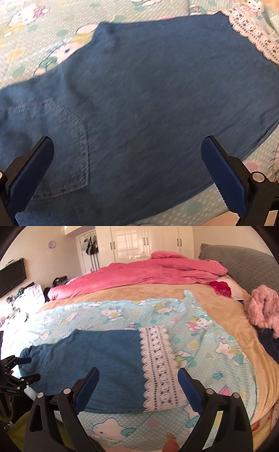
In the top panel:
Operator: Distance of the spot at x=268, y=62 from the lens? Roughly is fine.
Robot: 23 centimetres.
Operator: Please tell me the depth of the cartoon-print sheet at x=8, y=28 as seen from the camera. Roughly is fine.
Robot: 26 centimetres.
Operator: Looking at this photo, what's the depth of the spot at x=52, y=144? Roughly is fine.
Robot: 10 centimetres.
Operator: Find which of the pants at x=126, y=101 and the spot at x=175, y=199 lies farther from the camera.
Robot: The pants at x=126, y=101.
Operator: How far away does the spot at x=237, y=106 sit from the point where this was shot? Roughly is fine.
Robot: 19 centimetres.
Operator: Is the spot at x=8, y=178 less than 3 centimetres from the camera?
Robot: No.
